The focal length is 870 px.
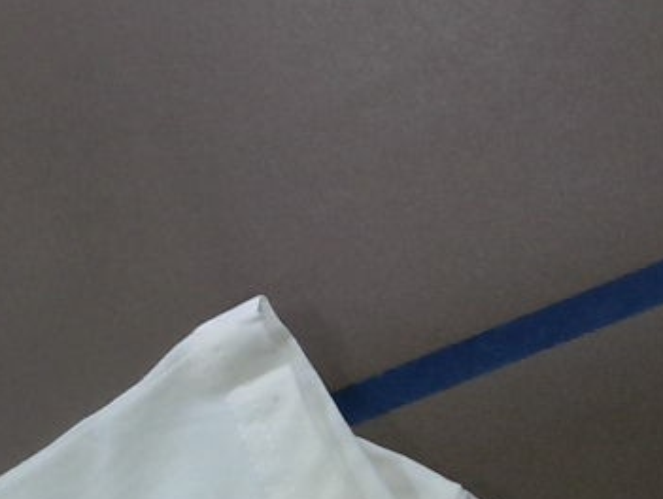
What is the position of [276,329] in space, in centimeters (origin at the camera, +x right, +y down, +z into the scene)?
(-1.5, 2.1, 23.0)

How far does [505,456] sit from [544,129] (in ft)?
0.281

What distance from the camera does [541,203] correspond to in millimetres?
231

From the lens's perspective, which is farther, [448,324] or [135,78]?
[135,78]

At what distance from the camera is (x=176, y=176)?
24.7 cm

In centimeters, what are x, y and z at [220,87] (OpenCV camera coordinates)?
(-3.2, -4.7, 25.1)

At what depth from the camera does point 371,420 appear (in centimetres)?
22.4

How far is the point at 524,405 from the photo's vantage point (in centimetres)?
22.0

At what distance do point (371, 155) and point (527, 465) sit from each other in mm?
90

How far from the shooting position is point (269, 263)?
0.780 feet

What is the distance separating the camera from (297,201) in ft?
0.789

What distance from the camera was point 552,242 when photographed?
22.9cm

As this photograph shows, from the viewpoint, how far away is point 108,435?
0.229 meters

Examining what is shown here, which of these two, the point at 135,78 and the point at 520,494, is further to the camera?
the point at 135,78

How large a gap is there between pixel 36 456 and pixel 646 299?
0.540 ft

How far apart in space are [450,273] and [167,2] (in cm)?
11.7

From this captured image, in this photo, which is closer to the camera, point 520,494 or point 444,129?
point 520,494

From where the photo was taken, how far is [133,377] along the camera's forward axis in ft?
0.773

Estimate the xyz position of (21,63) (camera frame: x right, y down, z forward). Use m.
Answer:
(-0.094, -0.057, 0.262)

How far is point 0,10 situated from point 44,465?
14.0cm

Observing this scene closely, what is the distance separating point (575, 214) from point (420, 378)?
0.058 meters
